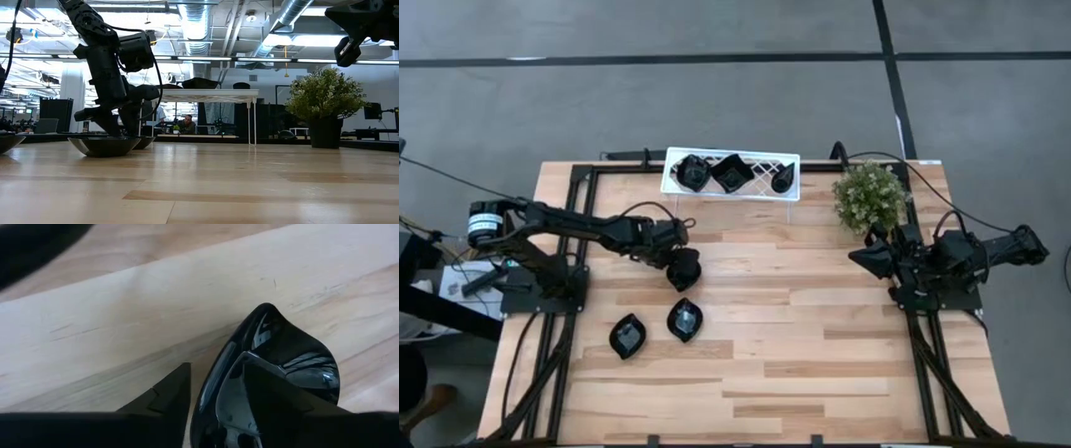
how much farther pixel (356, 385) is than the glossy black leaf-shaped mini plate at (274, 349): 0.056m
pixel (203, 360) → pixel (343, 258) length: 0.115m
real distance the glossy black leaf-shaped mini plate at (274, 349) to pixel (70, 348): 0.099m
pixel (175, 322) distance from viewpoint: 0.109m
pixel (12, 420) depth value: 0.035m
pixel (150, 338) z distance from camera: 0.107m
pixel (70, 348) z distance from camera: 0.097m
line length pixel (150, 338) to pixel (175, 322): 0.016m
